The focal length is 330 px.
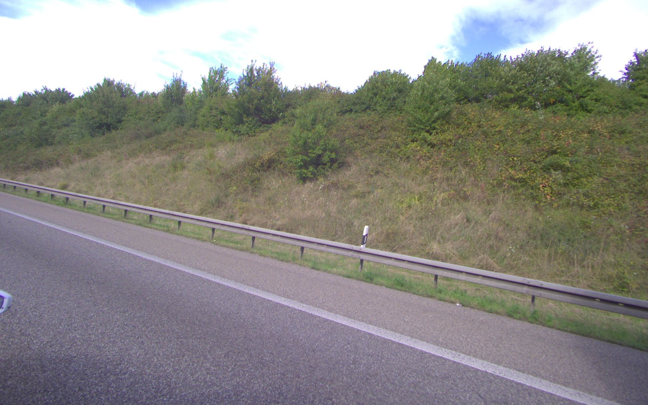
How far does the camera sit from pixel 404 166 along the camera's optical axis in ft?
60.7

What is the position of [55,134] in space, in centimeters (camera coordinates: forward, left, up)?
(4186, 3396, 935)

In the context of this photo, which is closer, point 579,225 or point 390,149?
point 579,225

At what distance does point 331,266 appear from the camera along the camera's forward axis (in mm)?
9608

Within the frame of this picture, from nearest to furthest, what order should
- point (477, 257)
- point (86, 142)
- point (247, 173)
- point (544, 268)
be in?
1. point (544, 268)
2. point (477, 257)
3. point (247, 173)
4. point (86, 142)

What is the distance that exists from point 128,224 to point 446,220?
12.4 metres

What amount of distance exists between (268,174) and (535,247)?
14.6 m

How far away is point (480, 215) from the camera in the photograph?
1306 centimetres

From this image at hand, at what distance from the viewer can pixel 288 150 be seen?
18867mm

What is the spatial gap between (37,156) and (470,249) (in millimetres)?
42216

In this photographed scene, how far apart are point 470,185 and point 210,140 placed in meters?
24.3

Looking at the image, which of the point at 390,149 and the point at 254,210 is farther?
the point at 390,149

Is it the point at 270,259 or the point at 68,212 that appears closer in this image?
the point at 270,259

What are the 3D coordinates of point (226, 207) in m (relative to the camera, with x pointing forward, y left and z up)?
(17.26, 5.11, 0.22)

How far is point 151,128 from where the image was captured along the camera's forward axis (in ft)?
112

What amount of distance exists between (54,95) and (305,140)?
6062 cm

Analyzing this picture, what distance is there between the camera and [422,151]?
18.2m

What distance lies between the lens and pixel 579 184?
13091mm

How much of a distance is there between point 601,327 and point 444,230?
5484 millimetres

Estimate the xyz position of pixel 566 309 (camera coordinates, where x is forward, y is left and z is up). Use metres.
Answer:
(8.46, -6.12, -2.40)

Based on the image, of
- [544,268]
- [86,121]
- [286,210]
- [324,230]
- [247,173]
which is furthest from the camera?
[86,121]

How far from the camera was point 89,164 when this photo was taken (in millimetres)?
30624

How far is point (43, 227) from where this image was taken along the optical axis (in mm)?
9532
